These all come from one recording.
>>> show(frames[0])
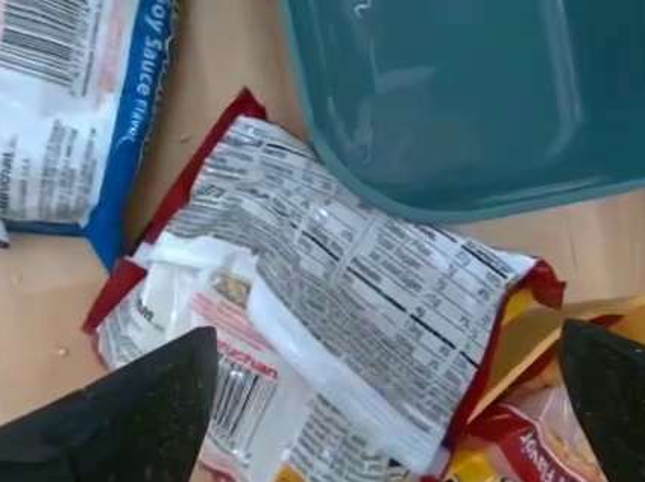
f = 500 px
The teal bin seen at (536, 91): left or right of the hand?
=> right
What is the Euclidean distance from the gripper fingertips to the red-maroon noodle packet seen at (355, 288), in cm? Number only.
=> 3.6
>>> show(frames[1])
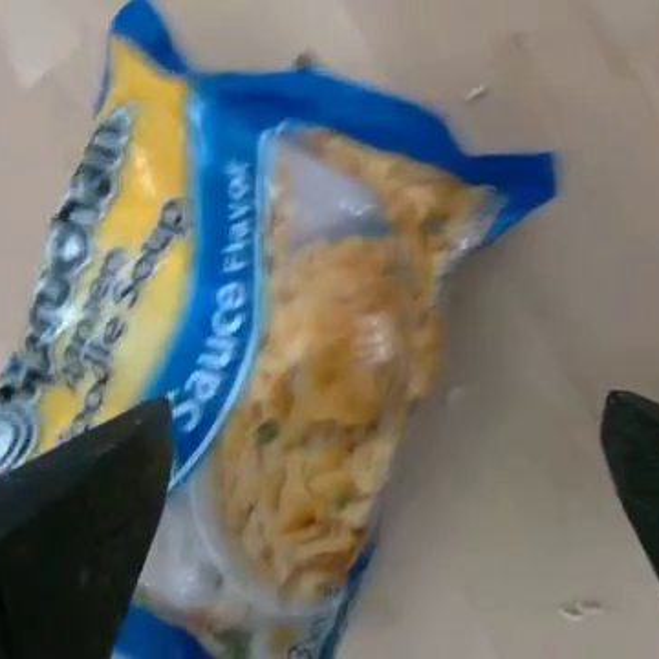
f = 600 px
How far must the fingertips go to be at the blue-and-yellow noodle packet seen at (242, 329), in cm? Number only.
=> 3.5
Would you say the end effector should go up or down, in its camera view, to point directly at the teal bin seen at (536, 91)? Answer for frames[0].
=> up
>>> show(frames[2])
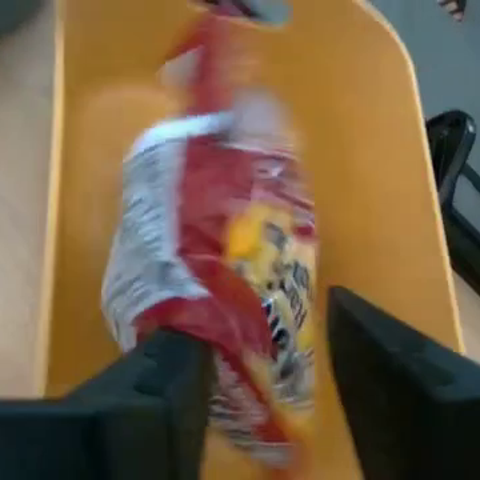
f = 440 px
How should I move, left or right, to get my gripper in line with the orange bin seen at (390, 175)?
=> right
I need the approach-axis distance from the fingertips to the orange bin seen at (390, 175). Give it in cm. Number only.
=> 9.3
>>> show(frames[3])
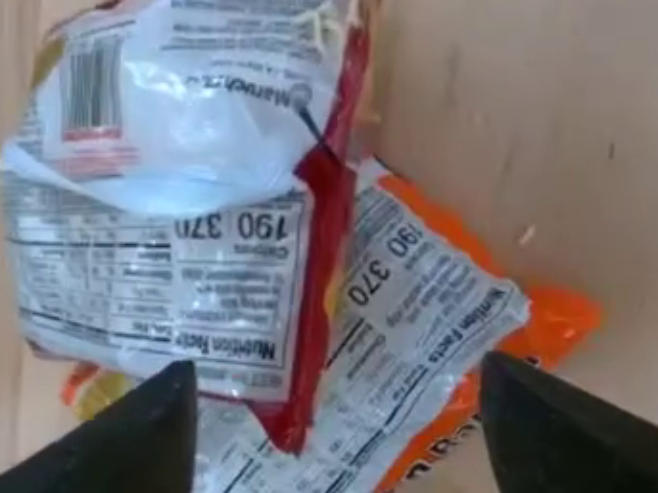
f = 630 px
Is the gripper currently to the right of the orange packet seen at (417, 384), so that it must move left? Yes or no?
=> no
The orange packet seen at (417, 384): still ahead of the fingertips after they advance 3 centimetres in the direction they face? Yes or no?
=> yes
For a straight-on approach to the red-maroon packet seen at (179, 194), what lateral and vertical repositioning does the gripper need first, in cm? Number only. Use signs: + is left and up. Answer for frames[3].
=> [+3.2, +2.8]
